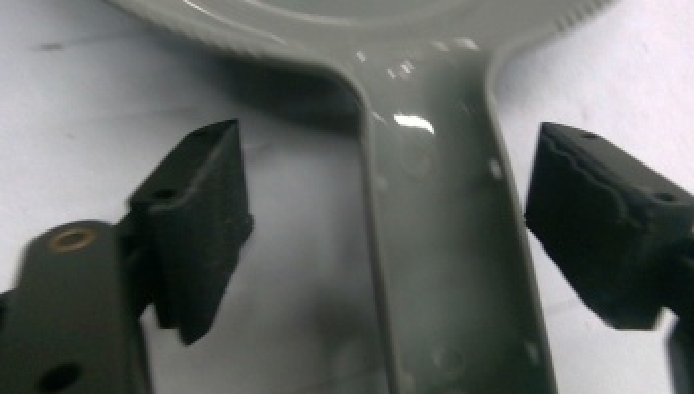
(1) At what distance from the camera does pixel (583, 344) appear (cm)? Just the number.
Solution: 11.7
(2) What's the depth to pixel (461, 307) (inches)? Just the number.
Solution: 3.4
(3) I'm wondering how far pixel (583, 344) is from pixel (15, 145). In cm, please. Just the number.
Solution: 14.8
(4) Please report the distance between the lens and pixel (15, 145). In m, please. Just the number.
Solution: 0.099
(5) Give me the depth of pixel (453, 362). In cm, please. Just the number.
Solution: 8.3
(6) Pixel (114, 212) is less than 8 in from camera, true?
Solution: yep
